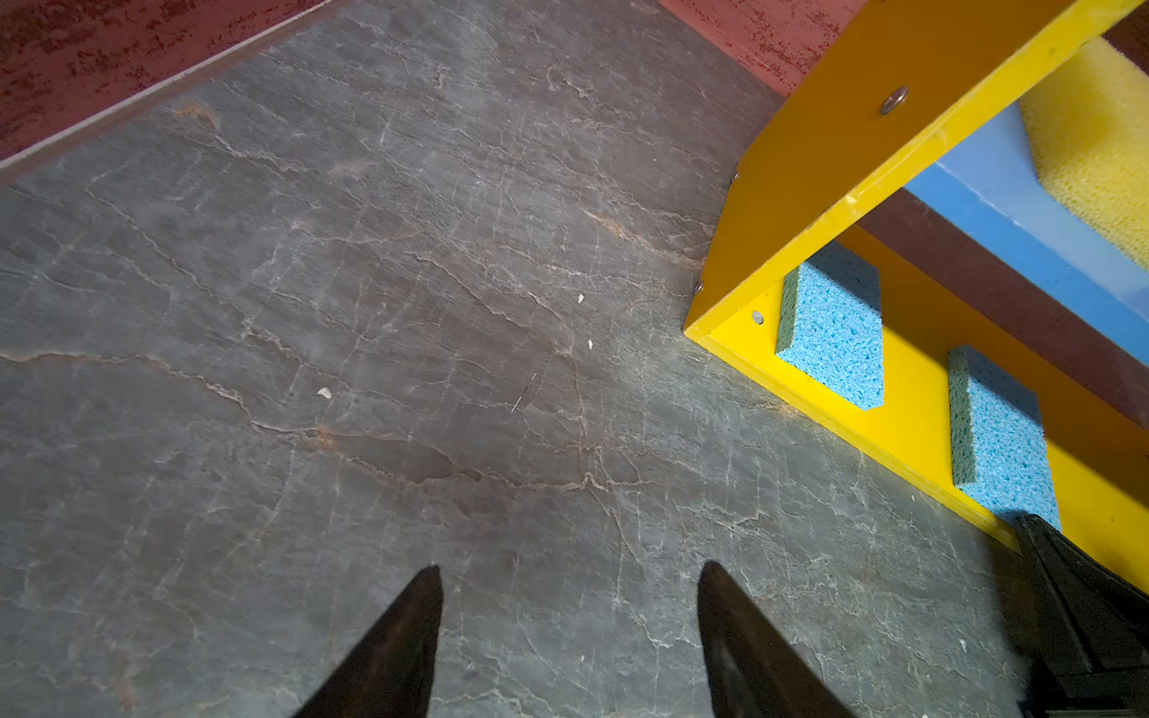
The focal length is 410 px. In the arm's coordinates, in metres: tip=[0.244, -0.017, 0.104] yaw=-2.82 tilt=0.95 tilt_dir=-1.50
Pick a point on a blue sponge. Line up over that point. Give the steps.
Blue sponge: at (1003, 474)
Spot straight below the gripper: (493, 578)
Offset right in the picture: about 0.343 m
Offset up in the picture: about 0.053 m
Picture right, in the arm's axes = (cos(yaw), sin(yaw)) = (cos(-2.82), sin(-2.82)) = (-0.949, -0.316)
Picture up, in the arm's axes = (-sin(yaw), cos(yaw)) = (0.316, -0.949)
Move = offset right * picture right + offset up * picture up = 0.343 * (-0.949, -0.316) + 0.053 * (0.316, -0.949) = (-0.309, -0.159) m
Goal = tip + move = (0.244, -0.017) + (-0.309, -0.159) = (-0.065, -0.176) m
Length of the move = sqrt((-0.309)^2 + (-0.159)^2) = 0.348 m
Lined up to begin with (within 0.02 m)? 0.348 >= 0.02, so no
